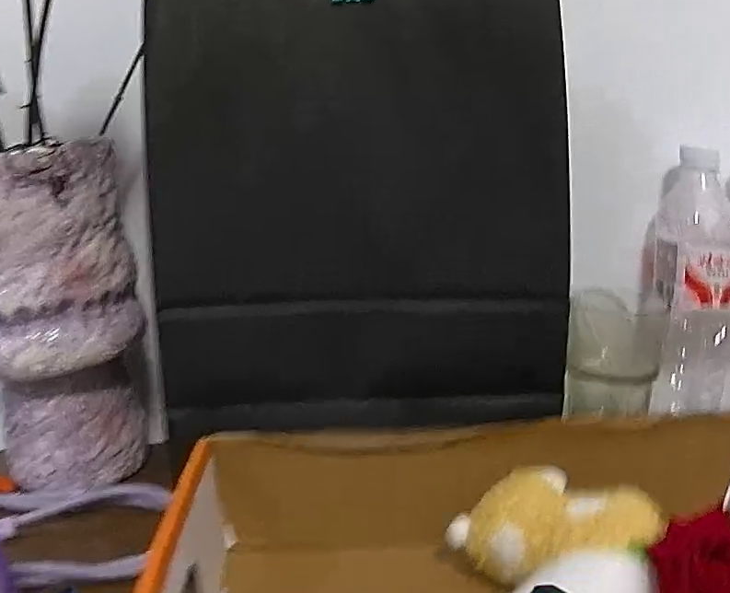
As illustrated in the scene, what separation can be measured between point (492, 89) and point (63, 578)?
37.5cm

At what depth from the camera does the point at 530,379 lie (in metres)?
0.424

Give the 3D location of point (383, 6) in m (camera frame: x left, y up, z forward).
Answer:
(-0.014, 0.178, 0.395)

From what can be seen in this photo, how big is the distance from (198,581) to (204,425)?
0.142 m

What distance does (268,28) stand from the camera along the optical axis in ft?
1.292

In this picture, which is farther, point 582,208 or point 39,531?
point 582,208

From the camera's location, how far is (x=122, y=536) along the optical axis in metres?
0.386

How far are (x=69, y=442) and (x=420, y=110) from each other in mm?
314

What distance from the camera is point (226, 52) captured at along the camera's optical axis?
392mm

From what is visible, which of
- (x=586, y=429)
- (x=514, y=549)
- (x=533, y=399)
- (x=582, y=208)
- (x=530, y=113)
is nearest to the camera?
(x=514, y=549)

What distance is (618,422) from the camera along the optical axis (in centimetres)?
36.7

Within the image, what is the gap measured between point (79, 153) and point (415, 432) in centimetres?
26.8

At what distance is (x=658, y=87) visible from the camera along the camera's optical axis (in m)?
0.506

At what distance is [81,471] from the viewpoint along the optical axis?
1.424 feet

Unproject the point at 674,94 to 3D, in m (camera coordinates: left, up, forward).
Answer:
(-0.251, 0.173, 0.506)

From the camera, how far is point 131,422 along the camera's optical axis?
468 millimetres

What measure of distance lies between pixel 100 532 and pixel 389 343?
0.712ft

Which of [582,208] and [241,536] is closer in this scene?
[241,536]

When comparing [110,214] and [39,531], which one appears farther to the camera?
[110,214]

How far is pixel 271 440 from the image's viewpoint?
0.357 meters

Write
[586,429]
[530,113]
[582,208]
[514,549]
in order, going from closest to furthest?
[514,549], [586,429], [530,113], [582,208]

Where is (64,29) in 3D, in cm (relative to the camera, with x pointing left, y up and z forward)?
(22.5, 21.9, 47.5)

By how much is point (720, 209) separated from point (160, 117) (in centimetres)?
40.7
